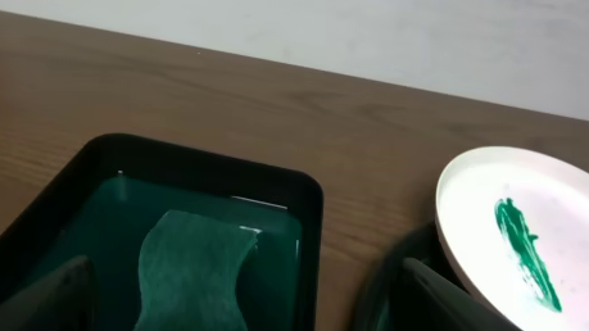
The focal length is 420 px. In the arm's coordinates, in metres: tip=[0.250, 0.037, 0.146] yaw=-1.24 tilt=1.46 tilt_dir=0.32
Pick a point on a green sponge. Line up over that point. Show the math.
Green sponge: pixel (189, 329)
Going straight down, the gripper lands: below the picture
Offset right in the picture ≈ -0.012 m
Offset up in the picture ≈ 0.069 m
Picture right, in the arm's axes = (cos(yaw), sin(yaw)) = (cos(-1.24), sin(-1.24)) = (0.325, -0.946)
Picture up, in the arm's axes = (-sin(yaw), cos(yaw)) = (0.946, 0.325)
Move = offset right · picture right + offset up · picture up = -0.012 · (0.325, -0.946) + 0.069 · (0.946, 0.325) = (0.061, 0.034) m
Goal = tip + move = (0.250, 0.037) + (0.061, 0.034) = (0.311, 0.071) m
Distance to move = √(0.061² + 0.034²) = 0.070 m
Lined up before moving (within 0.02 m)? 0.070 ≥ 0.02, so no
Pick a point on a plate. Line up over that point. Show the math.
Plate: pixel (546, 235)
Going straight down, the gripper lands: below the picture
Offset right in the picture ≈ 0.250 m
Offset up in the picture ≈ 0.165 m
Picture right, in the arm's axes = (cos(yaw), sin(yaw)) = (cos(-1.24), sin(-1.24)) = (0.325, -0.946)
Picture up, in the arm's axes = (-sin(yaw), cos(yaw)) = (0.946, 0.325)
Move = offset right · picture right + offset up · picture up = 0.250 · (0.325, -0.946) + 0.165 · (0.946, 0.325) = (0.237, -0.183) m
Goal = tip + move = (0.250, 0.037) + (0.237, -0.183) = (0.487, -0.146) m
Distance to move = √(0.237² + (-0.183)²) = 0.299 m
Lined up before moving (within 0.02 m)? 0.299 ≥ 0.02, so no
